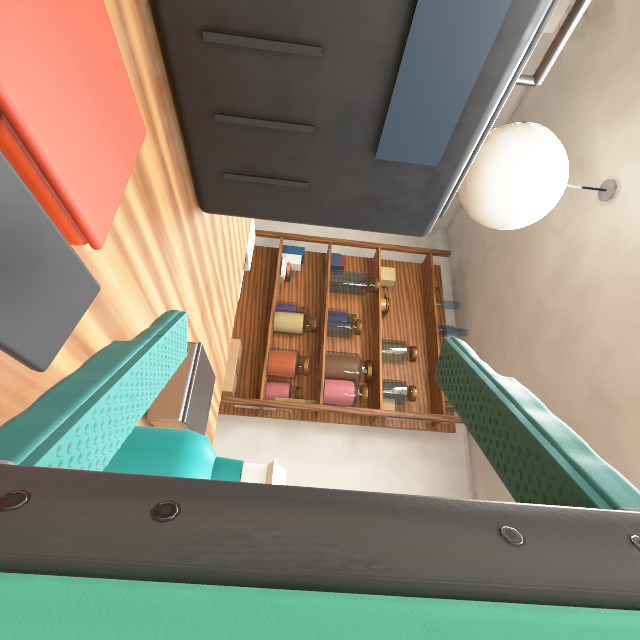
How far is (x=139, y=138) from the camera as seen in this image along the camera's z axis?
31.2cm

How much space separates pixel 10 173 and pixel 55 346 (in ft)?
0.32

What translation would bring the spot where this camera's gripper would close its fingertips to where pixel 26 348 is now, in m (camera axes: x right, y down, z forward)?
(-0.145, 0.001, -0.005)

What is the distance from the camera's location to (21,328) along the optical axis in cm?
19.6

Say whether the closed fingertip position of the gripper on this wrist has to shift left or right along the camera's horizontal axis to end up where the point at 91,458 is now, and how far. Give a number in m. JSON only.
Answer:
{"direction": "left", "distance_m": 0.061}

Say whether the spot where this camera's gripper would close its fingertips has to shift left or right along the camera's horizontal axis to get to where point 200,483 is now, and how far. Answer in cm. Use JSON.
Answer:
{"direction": "left", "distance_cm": 1.9}

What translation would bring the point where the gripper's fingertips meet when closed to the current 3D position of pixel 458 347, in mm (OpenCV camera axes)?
(69, 0, -13)

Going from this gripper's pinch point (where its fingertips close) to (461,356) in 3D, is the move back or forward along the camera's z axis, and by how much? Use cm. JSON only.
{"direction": "back", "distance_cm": 2.4}

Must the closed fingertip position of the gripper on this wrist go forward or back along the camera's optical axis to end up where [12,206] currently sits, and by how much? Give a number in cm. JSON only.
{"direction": "back", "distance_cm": 3.8}

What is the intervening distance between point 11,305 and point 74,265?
1.61 inches

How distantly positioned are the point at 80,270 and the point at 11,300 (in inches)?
1.75

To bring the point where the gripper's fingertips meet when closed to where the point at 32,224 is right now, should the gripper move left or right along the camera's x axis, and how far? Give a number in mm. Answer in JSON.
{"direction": "left", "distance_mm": 127}

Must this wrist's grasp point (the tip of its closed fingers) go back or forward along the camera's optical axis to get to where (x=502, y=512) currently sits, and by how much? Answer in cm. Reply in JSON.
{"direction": "back", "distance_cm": 13.3}

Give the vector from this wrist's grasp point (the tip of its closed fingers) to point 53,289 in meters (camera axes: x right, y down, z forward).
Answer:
(-0.135, -0.029, 0.001)

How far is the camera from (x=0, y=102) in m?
0.18

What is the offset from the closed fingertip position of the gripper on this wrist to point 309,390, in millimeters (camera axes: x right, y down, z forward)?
(-105, 710, 3950)

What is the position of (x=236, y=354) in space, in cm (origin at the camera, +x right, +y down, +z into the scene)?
(-82.4, 34.1, 400.3)

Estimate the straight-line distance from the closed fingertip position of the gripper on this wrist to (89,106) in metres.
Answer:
0.20

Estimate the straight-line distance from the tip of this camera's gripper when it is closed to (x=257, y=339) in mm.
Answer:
4207

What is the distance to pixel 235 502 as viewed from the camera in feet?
0.23
